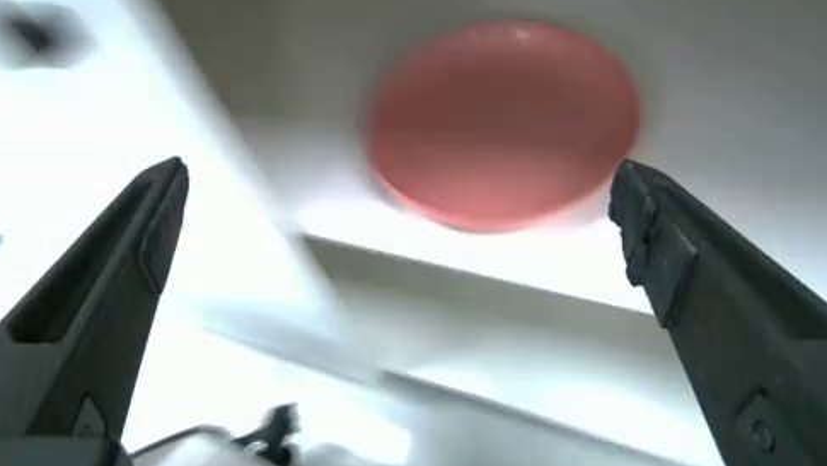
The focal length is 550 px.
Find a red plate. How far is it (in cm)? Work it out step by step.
Location: (505, 120)
Edge pixels: (377, 173), (627, 75)
Apparent size = √((627 − 377)² + (173 − 75)²) = 269 px
Physical size ≈ 16.1 cm
Depth = focal length × physical size / apparent size = 550 × 16.1 / 269 = 32.9 cm
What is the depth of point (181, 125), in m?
0.273
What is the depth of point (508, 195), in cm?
31.6
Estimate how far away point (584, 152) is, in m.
0.313
